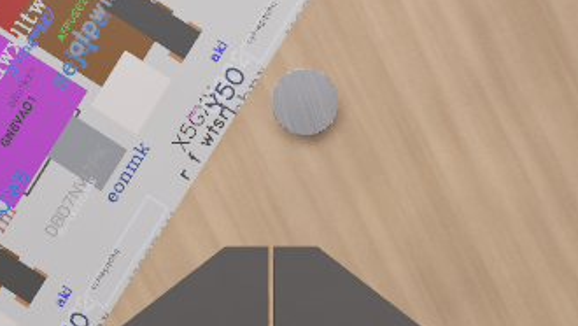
The coin at 305,102 lies at roughly 19.7 centimeters from the camera.
Going straight from the surface at 482,0 to the surface at 296,44 covers 5.4 centimeters.
The camera sees the surface at 384,204 at a depth of 20.0 centimeters.
In this image, the depth of the surface at 540,39 is roughly 19.6 centimeters.
From the coin at 305,102 to the surface at 198,183 it is 3.9 centimeters.
Looking through the camera, the surface at 204,79 is about 19.9 centimeters away.
